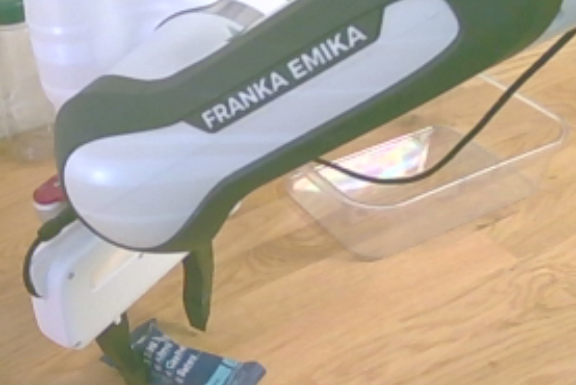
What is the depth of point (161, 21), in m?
0.462
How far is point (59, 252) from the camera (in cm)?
53.2
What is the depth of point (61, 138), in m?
0.410
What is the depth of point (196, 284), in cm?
67.5
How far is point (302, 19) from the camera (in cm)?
31.9
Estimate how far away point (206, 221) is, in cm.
39.1
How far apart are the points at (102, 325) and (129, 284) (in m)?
0.036
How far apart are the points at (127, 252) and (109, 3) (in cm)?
18.8
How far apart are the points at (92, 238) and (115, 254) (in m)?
0.031
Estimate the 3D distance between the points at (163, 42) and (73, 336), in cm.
22.5
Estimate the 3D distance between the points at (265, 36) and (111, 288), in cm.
28.3
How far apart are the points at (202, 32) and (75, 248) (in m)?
0.178
